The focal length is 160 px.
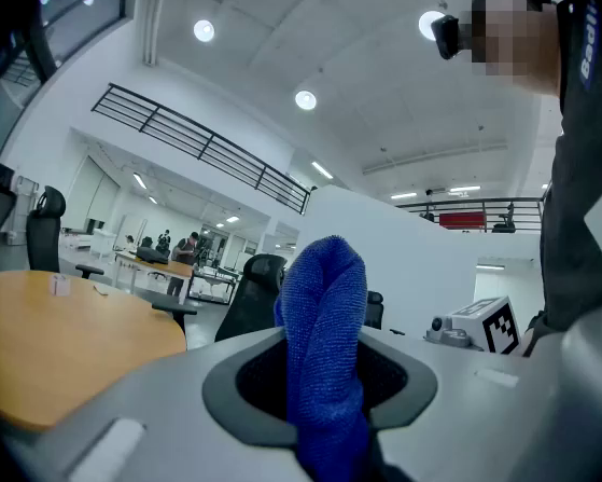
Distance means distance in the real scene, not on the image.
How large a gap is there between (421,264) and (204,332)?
3223mm

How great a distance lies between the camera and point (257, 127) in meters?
4.026

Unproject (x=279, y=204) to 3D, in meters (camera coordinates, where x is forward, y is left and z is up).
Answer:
(4.291, 0.580, 0.979)

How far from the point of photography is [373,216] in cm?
284.1

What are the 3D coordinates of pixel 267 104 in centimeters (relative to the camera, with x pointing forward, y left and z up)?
(367.9, 97.6, 371.3)

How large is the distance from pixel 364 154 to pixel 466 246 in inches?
195.08

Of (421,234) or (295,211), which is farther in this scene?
(295,211)

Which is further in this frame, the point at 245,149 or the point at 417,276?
the point at 245,149

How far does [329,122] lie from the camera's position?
4445mm

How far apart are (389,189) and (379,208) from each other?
185.59 inches

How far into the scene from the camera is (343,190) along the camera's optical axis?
371.7 centimetres

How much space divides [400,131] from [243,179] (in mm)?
4638

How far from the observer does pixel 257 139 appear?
403.3 centimetres

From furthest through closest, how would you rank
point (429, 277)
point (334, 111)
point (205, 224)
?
point (205, 224), point (334, 111), point (429, 277)

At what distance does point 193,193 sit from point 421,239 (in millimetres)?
5255

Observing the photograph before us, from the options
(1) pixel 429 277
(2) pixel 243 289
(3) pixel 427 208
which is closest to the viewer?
(2) pixel 243 289

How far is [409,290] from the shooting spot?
1.966 metres

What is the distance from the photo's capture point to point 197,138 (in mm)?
3119

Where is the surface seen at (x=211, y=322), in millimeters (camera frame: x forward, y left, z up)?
(2289, 1460, -1294)

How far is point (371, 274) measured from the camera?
2.532 metres

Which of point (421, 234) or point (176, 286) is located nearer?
point (421, 234)

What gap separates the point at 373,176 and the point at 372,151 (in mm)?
1258

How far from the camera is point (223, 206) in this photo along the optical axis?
14.486 feet
